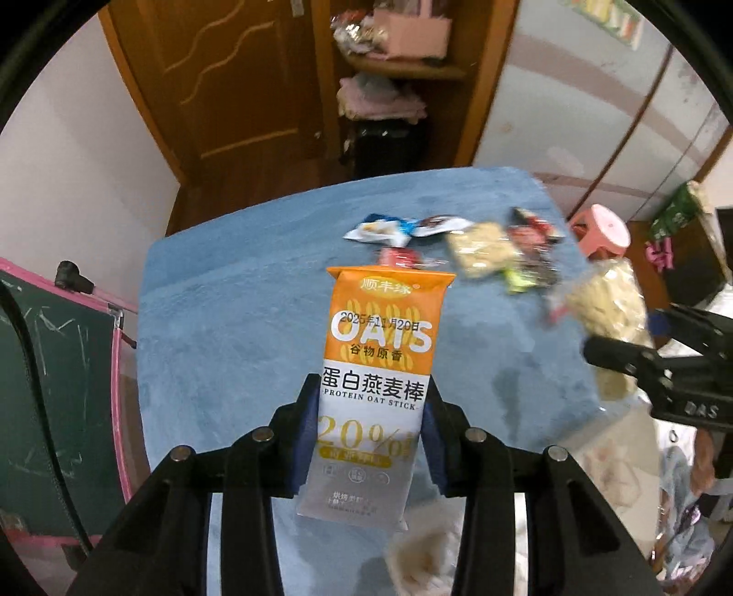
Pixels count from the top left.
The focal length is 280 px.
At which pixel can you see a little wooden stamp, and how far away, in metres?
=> not in view
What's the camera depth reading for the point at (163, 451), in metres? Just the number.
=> 0.238
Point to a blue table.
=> (229, 330)
